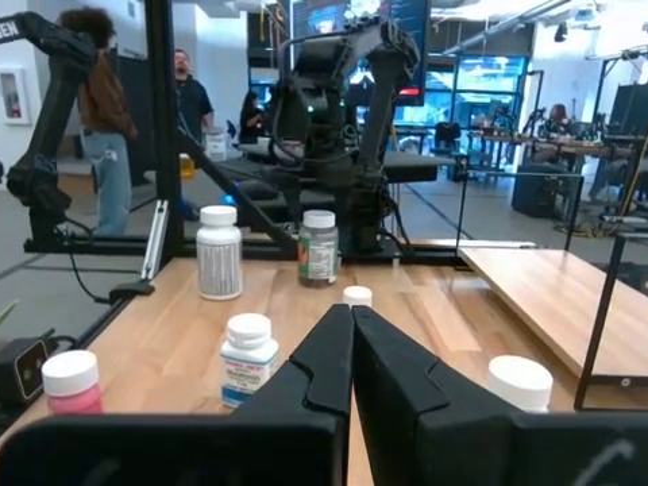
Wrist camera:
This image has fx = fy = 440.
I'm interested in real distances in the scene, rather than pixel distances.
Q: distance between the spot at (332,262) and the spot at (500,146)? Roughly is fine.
4.49 m
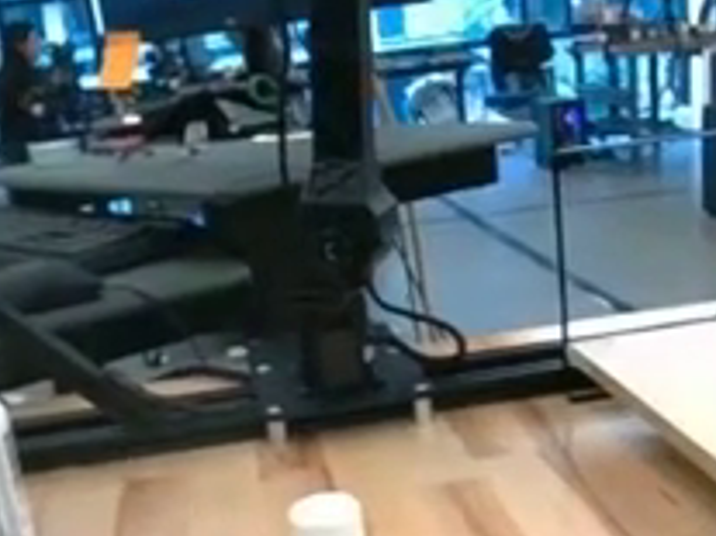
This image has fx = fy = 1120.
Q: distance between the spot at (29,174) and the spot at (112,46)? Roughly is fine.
0.25 m
